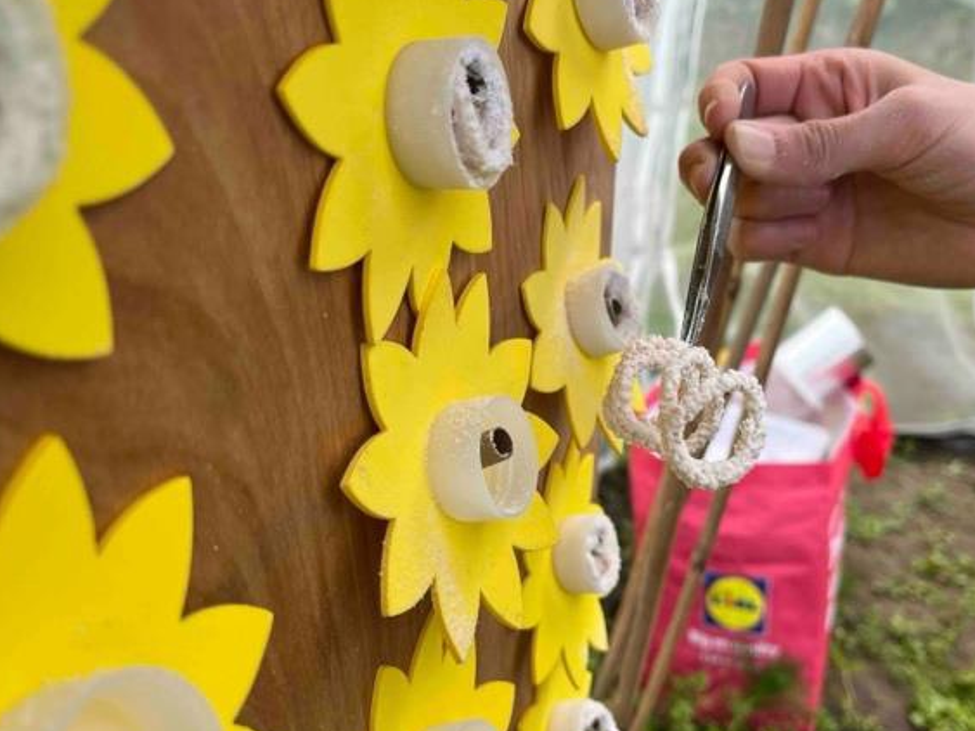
How much is the width of the white plastic ring at (451, 113), in inches?
=> 2.0 inches
Work out how long the yellow flower shape at (406, 461) is. Measure in inches.
=> 5.4 inches
which is deeper the white plastic ring at (451, 113) or the beaded string
=> the beaded string
If you measured the beaded string with a tape, what would you get along its longest side, in inches?
=> 2.7 inches
Estimate how far the yellow flower shape at (406, 461) lies from the beaded string at (686, 409) in the physical scene. Measure in inches.
=> 4.9 inches
